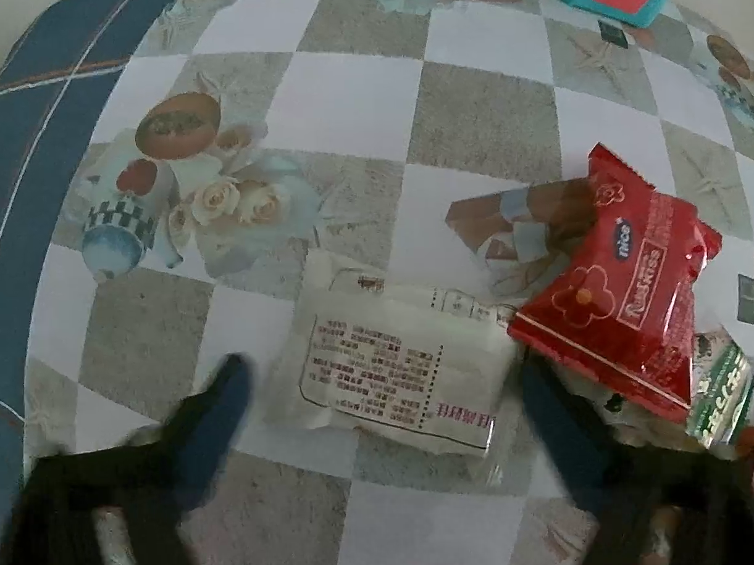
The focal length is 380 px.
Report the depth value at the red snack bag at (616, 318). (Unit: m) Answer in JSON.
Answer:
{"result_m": 0.097}
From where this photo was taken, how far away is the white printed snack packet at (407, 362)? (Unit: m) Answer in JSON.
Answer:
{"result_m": 0.110}
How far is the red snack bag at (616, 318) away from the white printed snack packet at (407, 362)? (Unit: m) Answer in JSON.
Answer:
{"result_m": 0.065}
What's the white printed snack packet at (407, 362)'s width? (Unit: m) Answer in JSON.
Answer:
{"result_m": 0.047}
